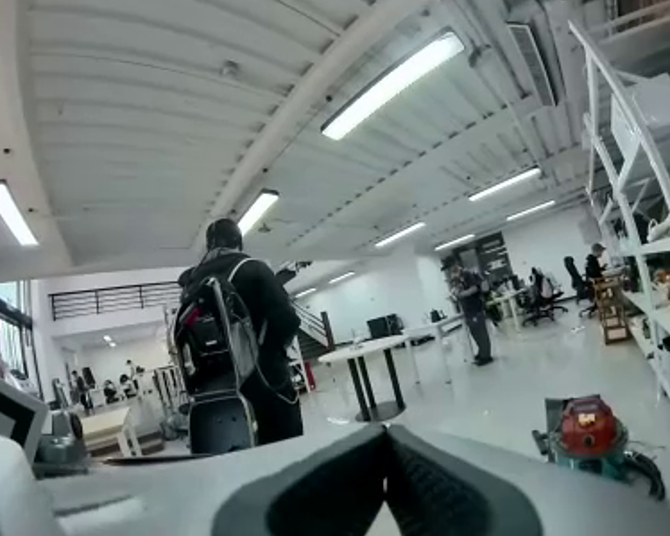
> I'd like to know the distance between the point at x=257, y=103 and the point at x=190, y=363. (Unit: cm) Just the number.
199.7
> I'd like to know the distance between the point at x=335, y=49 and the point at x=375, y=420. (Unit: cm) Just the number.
312.9
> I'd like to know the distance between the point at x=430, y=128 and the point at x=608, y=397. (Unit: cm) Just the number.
311.8
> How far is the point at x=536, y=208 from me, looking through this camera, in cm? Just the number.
419.6
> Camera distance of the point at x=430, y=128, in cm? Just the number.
277.3
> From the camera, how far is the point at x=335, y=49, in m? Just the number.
1.581
